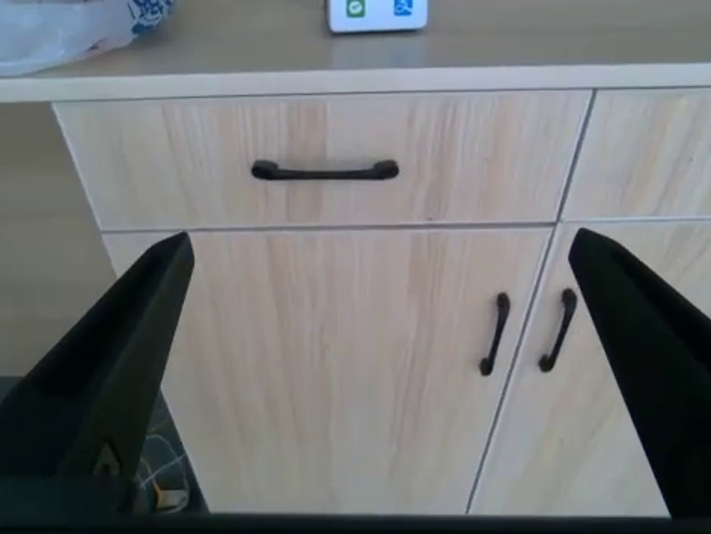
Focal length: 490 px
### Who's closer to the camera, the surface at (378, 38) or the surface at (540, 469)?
The surface at (378, 38)

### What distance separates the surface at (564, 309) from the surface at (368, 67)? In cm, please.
34.8 centimeters

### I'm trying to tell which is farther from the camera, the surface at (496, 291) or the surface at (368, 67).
The surface at (496, 291)

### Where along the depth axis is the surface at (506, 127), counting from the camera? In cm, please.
40.3 centimeters

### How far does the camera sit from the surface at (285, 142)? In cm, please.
39.7 centimeters

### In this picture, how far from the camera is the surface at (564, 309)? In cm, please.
55.4 centimeters

